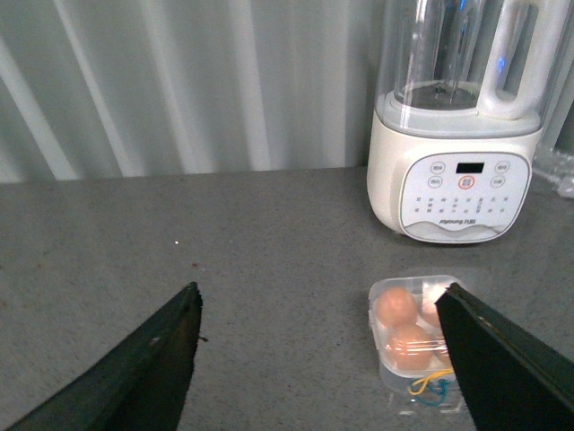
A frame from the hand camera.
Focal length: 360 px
- Is the separation between the box at (411,337) and the camera under 15 cm?
- no
- How far is the box at (411,337) to pixel (27,153)? Tell me briefly.
- approx 82.6 cm
- Which lies at a shorter distance from the camera: pixel (152,223) or pixel (522,365)? Tell me briefly.
- Pixel (522,365) is nearer the lens.
- Find the distance between pixel (134,32) and the camera. Tell me briefly.
- Roughly 60.8 cm from the viewpoint.
